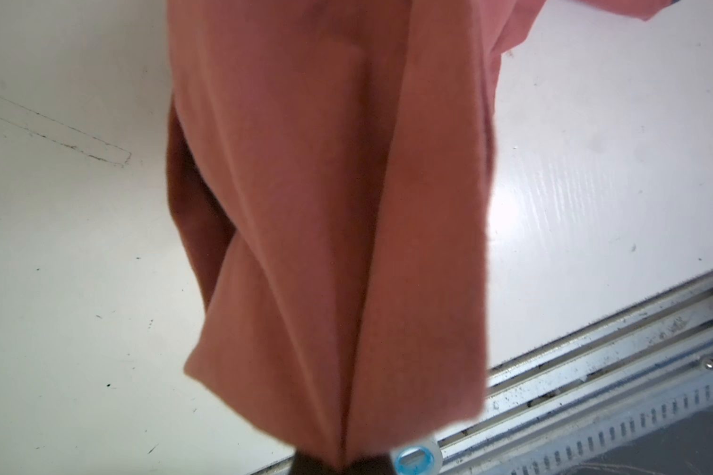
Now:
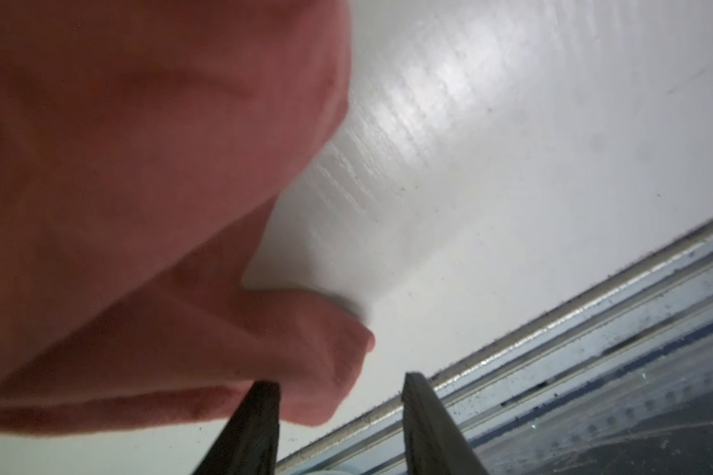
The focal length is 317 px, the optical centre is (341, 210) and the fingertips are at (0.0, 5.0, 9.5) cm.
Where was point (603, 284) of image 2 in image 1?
[585, 329]
